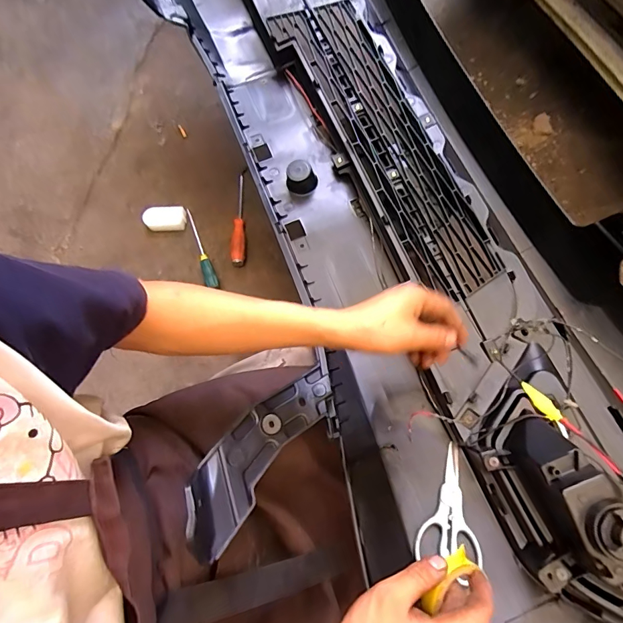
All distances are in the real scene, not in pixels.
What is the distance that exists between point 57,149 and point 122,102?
25.6 cm

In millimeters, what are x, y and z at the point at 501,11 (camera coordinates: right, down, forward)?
(505, -797, 1077)

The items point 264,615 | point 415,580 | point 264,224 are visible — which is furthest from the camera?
point 264,224

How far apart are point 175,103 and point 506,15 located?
36.55 inches

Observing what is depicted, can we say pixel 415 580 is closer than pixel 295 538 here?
Yes

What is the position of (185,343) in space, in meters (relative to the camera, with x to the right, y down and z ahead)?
(-0.129, 0.033, 0.417)

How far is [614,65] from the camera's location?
76.5 centimetres

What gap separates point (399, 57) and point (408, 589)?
2.660 feet

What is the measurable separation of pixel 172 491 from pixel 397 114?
2.124 feet

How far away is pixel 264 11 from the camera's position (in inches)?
30.78

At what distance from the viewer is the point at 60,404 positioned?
23.9cm

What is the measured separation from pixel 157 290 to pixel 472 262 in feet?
1.41

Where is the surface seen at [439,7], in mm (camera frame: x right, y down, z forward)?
(398, -943, 1257)

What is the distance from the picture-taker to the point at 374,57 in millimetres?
715

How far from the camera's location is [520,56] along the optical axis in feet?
3.67

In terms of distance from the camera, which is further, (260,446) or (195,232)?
(195,232)

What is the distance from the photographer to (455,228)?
0.61 meters

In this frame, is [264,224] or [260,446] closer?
[260,446]

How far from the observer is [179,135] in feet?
3.77

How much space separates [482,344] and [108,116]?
43.46 inches

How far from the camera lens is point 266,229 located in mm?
1003

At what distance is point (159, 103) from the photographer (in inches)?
46.58

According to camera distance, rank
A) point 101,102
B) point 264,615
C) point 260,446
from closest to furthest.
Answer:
point 260,446
point 264,615
point 101,102
